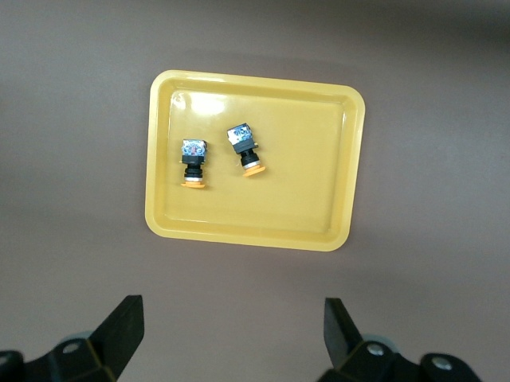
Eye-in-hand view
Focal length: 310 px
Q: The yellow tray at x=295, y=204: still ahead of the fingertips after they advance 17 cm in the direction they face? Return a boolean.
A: true
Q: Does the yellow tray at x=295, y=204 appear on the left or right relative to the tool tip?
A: right
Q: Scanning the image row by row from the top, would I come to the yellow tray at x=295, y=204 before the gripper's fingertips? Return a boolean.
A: true
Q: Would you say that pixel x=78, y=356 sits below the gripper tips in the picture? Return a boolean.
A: true
